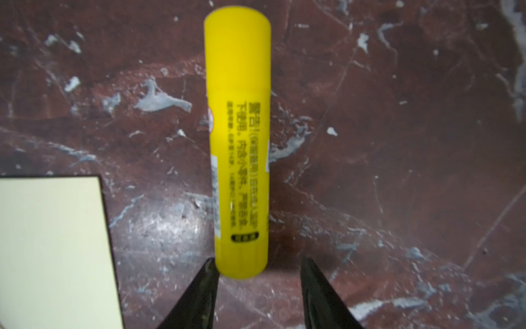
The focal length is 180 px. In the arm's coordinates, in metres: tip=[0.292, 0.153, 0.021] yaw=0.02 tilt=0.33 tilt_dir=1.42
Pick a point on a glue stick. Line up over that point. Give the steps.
Glue stick: pixel (239, 142)
Where the gripper would land: (258, 254)
Error right in the image ≈ -0.009 m
Error up in the image ≈ 0.060 m
Image right, in the arm's axes = (cos(yaw), sin(yaw)) = (cos(0.02), sin(0.02)) = (1.000, 0.020)
Image up, in the arm's axes = (-sin(yaw), cos(yaw)) = (-0.020, 1.000)
Move = error right × image right + error up × image up = -0.009 × (1.000, 0.020) + 0.060 × (-0.020, 1.000) = (-0.010, 0.060) m
Goal = tip + move = (0.292, 0.153) + (-0.010, 0.060) = (0.282, 0.213) m
Distance to move = √((-0.010)² + 0.060²) = 0.061 m
Lined up before moving (within 0.02 m)? 0.061 ≥ 0.02, so no
